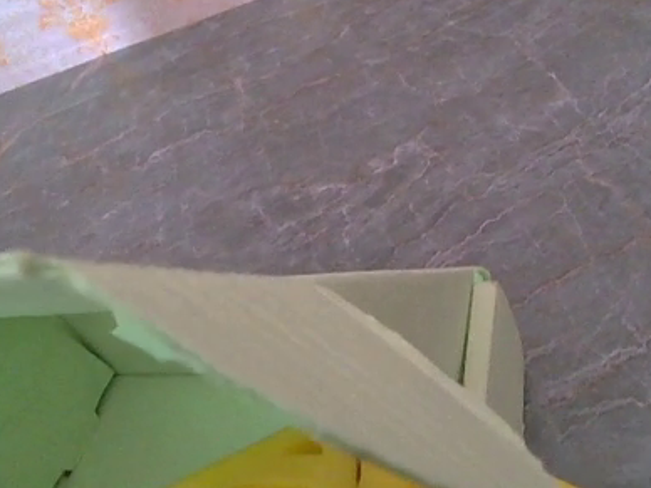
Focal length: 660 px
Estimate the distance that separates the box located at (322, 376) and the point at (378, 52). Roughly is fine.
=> 0.30m
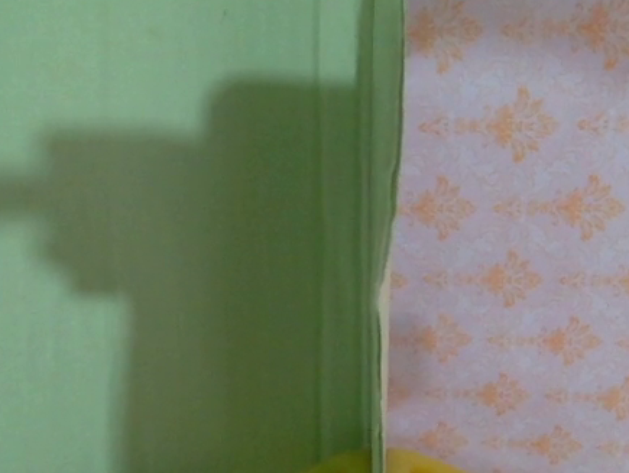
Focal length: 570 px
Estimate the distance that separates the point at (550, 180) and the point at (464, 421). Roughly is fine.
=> 0.29m
